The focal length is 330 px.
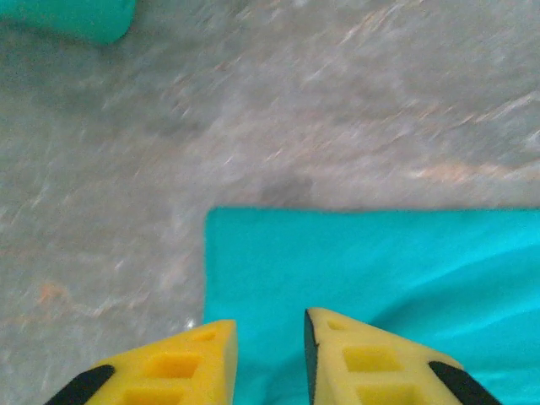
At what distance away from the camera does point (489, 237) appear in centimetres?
17.6

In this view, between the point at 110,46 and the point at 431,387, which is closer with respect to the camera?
the point at 431,387

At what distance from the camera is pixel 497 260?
17.6 centimetres

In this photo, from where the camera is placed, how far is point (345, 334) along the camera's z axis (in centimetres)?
7.5

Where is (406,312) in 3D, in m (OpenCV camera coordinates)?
(0.076, 0.059, 0.180)

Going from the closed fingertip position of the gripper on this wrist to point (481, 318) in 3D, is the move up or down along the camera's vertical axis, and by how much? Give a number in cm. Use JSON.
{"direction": "down", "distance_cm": 2.7}

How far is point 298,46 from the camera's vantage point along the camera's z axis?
0.183 m

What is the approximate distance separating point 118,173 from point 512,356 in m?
0.239

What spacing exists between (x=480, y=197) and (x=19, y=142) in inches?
10.43

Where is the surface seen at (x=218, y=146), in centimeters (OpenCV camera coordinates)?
(-2.7, -3.2, 18.7)

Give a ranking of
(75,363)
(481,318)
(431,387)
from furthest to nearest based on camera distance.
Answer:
(75,363) → (481,318) → (431,387)

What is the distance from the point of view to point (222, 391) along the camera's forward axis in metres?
0.068

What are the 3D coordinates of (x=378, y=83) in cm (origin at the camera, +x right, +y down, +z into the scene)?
(6.2, -6.6, 18.1)

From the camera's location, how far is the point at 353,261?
18.1cm

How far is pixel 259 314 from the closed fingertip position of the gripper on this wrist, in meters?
0.095

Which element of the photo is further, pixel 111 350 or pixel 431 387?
pixel 111 350

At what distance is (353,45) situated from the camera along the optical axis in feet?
0.593

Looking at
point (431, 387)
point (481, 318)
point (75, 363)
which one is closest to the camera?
point (431, 387)

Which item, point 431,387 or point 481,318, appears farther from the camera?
point 481,318

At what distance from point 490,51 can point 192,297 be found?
0.212 m

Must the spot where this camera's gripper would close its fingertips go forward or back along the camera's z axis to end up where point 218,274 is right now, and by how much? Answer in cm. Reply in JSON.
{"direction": "forward", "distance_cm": 9.3}

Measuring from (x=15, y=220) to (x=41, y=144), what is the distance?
0.048 metres

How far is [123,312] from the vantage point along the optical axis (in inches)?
7.63

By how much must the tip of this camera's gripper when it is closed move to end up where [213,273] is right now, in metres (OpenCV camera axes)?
(-0.031, 0.005, 0.093)

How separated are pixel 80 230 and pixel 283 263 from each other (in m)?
0.121

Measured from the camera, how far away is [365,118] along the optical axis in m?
0.182

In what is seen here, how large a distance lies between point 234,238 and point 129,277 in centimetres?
6.7
